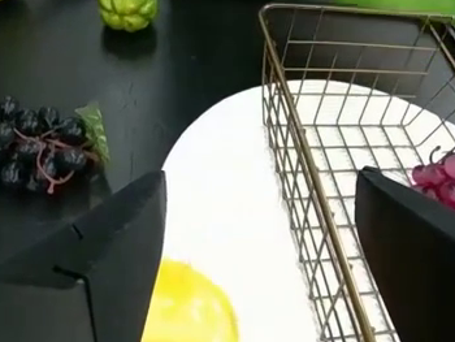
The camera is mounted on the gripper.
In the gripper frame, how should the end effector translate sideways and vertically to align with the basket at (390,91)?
right 7 in and down 3 in

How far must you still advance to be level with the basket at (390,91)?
15 in

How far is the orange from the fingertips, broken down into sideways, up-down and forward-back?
left 1 in, down 5 in and forward 3 in

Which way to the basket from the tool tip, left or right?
right

